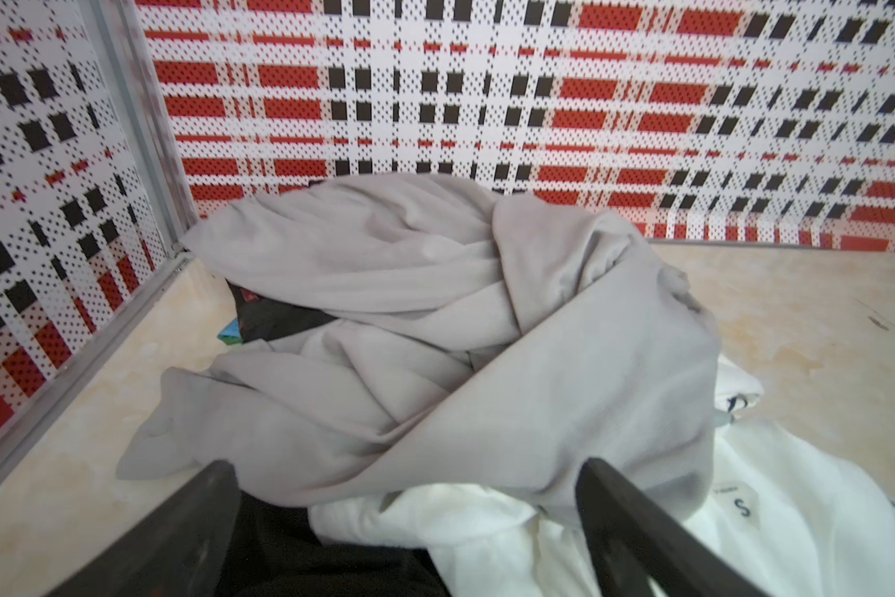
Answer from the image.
| the dark cloth located at (278, 561) side-to-side offset from the fingertips | 2 inches left |
| axial distance tip to the grey garment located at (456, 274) | 5 inches |
| wrist image vertical delta from the gripper axis to the dark cloth located at (278, 561) | 3 inches down |
